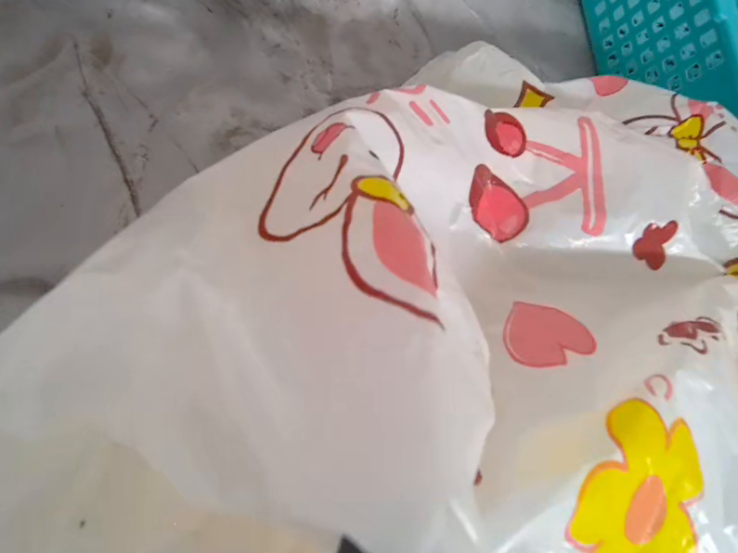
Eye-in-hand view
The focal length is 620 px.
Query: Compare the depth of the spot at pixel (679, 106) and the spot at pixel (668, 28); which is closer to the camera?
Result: The nearer one is the spot at pixel (679, 106).
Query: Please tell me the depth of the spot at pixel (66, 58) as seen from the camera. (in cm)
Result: I'd say 22.9 centimetres.
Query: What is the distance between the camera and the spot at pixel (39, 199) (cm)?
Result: About 22.0 centimetres from the camera.
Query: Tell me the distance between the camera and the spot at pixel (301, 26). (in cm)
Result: Depth: 27.8 centimetres.
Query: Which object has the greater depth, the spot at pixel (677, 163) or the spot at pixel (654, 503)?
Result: The spot at pixel (677, 163), I'd say.
